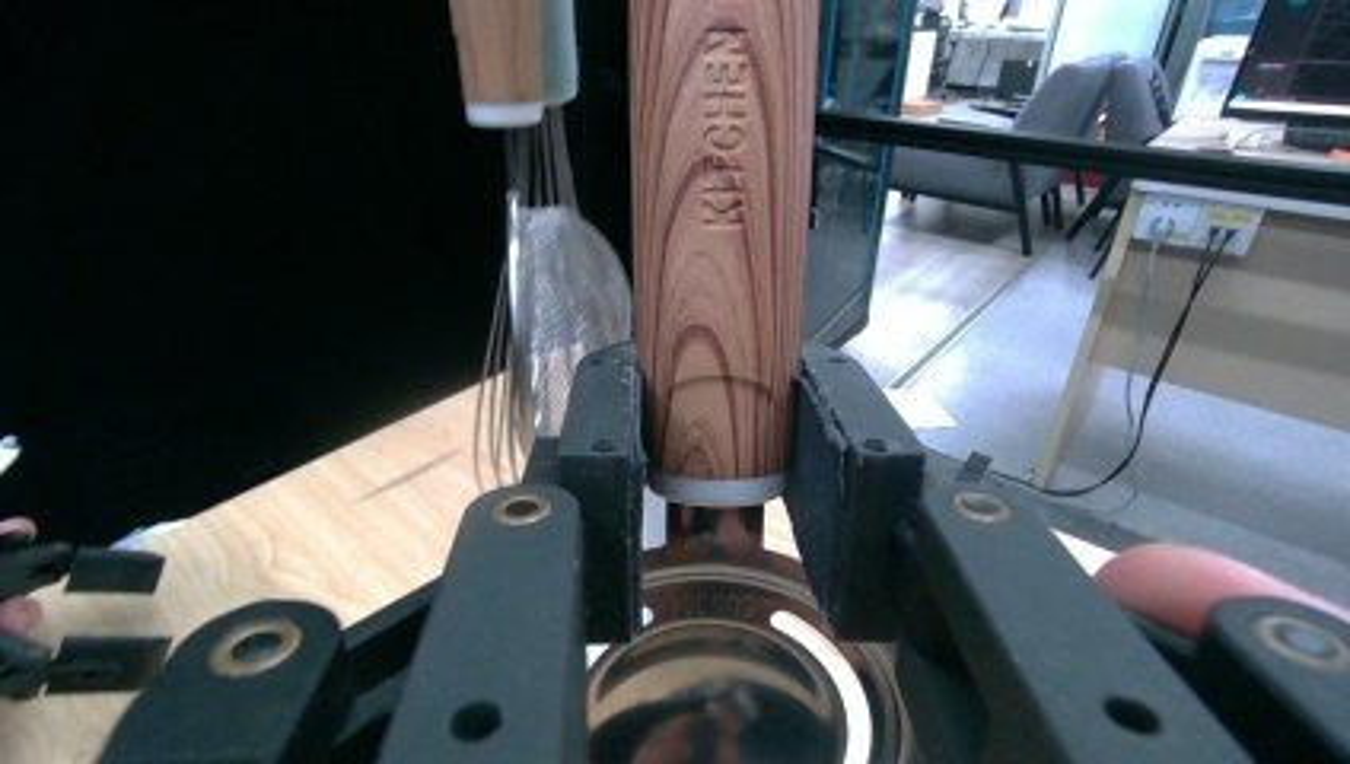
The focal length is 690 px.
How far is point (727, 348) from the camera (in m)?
0.095
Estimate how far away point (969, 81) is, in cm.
424.2
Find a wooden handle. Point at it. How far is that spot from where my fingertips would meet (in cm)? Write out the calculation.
Where the fingertips would meet: pixel (727, 434), depth ≈ 11.2 cm
Wooden handle: pixel (724, 240), depth ≈ 9.1 cm
Ahead = object depth − fingertip depth = 9.1 − 11.2 = -2.1 cm
Right of the fingertips ≈ -0.2 cm
Down from the fingertips ≈ -2.7 cm
Straight-line distance = √(ahead² + right² + down²) = √((-2.1)² + (-0.2)² + (-2.7)²) = 3.4 cm
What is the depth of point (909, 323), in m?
2.353
